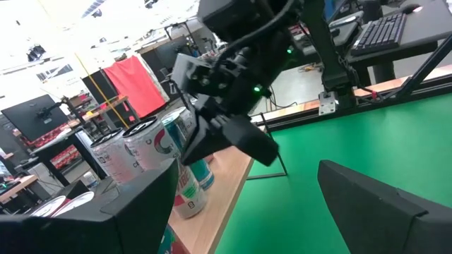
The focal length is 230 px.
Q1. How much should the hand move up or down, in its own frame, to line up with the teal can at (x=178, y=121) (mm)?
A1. 59 mm down

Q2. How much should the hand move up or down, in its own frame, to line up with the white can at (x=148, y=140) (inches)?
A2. 2.5 in down

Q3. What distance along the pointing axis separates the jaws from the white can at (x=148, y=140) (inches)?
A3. 7.2 in

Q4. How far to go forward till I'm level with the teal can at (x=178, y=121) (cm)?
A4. 25.6 cm

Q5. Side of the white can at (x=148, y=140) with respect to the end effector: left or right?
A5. left

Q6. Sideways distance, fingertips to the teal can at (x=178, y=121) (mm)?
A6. 92 mm left

